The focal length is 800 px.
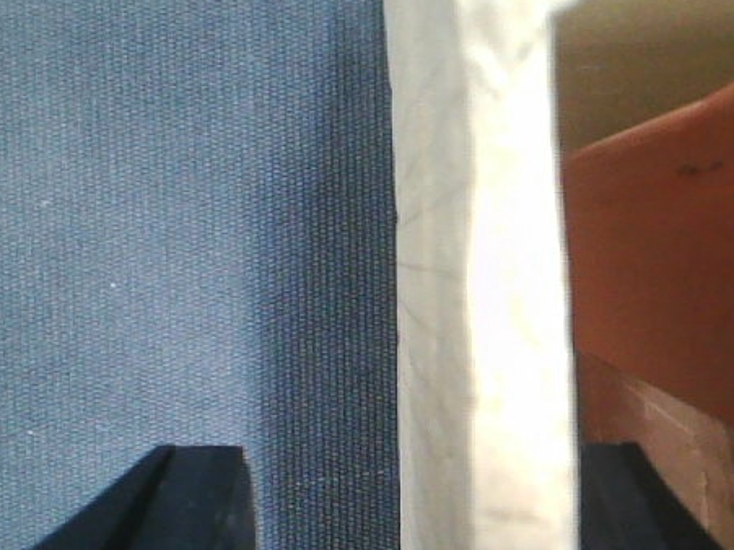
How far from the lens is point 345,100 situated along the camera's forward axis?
248 mm

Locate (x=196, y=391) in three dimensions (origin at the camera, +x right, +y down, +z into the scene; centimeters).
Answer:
(-5.2, 3.6, 25.0)

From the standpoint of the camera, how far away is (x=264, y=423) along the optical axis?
25.0cm

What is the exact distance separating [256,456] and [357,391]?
1.45 inches

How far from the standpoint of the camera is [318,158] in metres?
0.249

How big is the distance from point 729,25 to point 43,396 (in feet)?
0.692

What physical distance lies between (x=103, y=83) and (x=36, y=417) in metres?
0.104

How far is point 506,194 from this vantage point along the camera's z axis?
6.7 centimetres

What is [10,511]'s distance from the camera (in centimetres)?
24.9

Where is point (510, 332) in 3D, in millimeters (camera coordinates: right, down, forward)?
(12, 5, 68)

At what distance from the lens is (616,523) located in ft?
0.290

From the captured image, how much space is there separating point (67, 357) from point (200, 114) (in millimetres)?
84

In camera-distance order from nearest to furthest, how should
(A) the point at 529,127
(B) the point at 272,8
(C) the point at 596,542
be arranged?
(A) the point at 529,127, (C) the point at 596,542, (B) the point at 272,8

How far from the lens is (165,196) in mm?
249

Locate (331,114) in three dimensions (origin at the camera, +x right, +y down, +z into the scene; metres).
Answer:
(-0.011, -0.049, 0.248)

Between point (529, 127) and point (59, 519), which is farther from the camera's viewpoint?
point (59, 519)

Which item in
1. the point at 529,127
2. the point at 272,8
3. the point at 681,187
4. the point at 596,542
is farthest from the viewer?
the point at 272,8

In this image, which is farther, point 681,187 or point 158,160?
point 158,160

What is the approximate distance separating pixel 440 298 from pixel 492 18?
32 mm

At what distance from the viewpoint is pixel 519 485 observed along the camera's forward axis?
6.9 cm

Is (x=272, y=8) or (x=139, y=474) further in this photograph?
(x=272, y=8)

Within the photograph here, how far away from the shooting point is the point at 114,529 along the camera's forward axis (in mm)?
93

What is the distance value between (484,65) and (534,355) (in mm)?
25
